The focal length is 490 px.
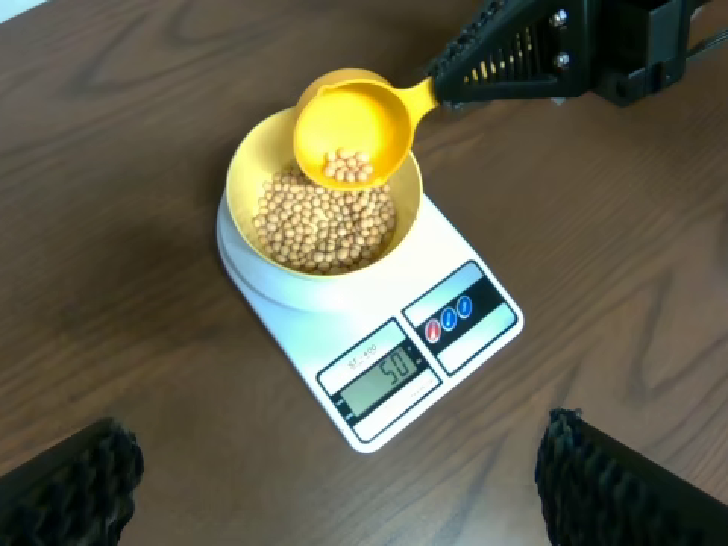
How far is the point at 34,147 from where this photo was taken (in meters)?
0.382

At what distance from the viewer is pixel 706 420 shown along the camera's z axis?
14.15 inches

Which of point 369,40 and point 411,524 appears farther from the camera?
point 369,40

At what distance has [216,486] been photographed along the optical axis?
31.3cm

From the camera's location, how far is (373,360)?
0.331 metres

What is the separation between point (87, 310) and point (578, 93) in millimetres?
340

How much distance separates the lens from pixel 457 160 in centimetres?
41.5

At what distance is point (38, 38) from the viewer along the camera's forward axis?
1.371 feet

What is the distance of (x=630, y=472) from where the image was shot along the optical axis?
75 millimetres

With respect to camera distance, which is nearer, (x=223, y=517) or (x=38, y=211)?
(x=223, y=517)

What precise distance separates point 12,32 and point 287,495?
45.2 cm

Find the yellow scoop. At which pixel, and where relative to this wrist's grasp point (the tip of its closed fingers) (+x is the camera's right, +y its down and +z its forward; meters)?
(345,137), offset (-0.006, -0.109, 0.179)

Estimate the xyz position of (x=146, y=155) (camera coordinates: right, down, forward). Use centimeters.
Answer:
(-17.6, -9.5, 38.9)

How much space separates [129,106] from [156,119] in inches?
1.05

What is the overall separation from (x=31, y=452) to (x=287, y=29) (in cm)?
39.4

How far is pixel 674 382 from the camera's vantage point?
36.7cm

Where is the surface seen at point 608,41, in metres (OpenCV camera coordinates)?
(0.115, -0.109, 0.235)

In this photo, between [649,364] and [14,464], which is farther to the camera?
[649,364]
